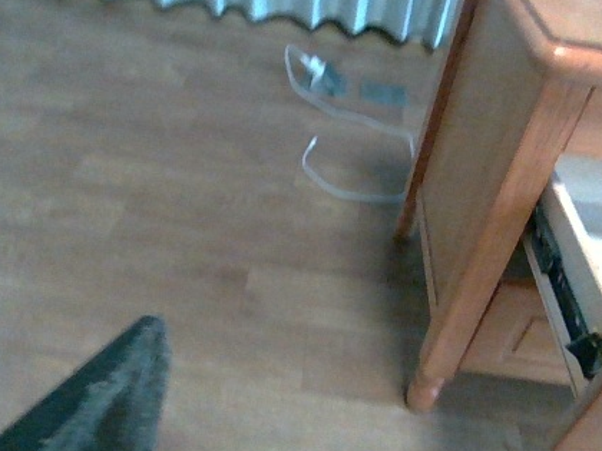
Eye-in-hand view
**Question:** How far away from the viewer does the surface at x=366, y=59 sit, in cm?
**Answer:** 164.2 cm.

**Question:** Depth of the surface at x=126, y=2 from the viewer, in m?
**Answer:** 1.716 m.

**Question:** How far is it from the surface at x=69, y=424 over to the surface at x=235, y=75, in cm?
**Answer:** 143.7 cm.

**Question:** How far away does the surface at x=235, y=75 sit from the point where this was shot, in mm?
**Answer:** 1445 mm.

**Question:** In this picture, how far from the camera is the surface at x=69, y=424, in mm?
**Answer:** 72 mm.

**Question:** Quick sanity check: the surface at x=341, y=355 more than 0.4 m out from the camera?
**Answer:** Yes.

